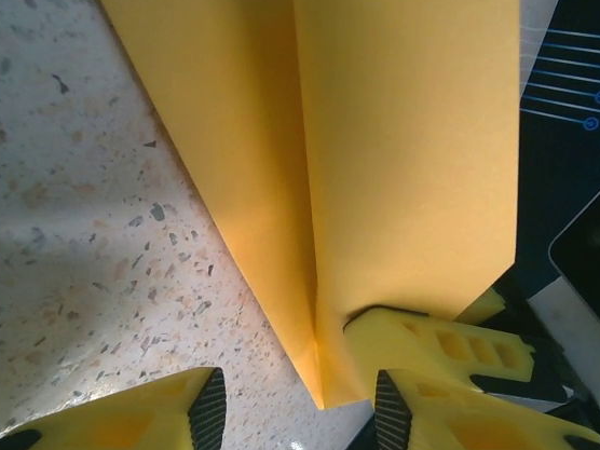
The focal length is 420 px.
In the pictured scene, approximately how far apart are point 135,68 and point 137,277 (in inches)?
1.81

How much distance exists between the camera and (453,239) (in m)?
0.115

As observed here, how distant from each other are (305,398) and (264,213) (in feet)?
0.509

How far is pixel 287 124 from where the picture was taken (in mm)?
110

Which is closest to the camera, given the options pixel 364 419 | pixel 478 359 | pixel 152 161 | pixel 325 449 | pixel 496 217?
pixel 152 161

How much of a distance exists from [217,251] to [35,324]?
1.98 inches

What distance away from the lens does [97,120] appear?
76 millimetres

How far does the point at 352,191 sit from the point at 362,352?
5.4cm

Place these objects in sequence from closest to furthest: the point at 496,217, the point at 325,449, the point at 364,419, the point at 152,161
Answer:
1. the point at 152,161
2. the point at 496,217
3. the point at 325,449
4. the point at 364,419

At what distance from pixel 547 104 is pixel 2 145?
688mm

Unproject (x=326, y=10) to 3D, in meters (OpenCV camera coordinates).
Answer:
(0.005, -0.041, 0.082)

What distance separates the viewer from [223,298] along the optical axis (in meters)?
0.130

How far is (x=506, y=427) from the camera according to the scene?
66 mm

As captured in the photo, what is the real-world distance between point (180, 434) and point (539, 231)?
67.0cm

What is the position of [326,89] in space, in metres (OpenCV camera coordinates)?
(0.006, -0.029, 0.092)

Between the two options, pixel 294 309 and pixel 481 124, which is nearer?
pixel 481 124

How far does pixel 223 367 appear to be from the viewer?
145 mm

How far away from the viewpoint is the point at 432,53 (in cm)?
8.5

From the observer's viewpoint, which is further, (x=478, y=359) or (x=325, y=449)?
(x=325, y=449)

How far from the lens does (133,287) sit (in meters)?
0.097

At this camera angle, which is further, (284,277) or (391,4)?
(284,277)

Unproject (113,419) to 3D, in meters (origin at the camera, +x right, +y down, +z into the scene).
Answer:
(-0.031, 0.033, 0.069)

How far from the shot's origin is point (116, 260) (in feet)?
0.295
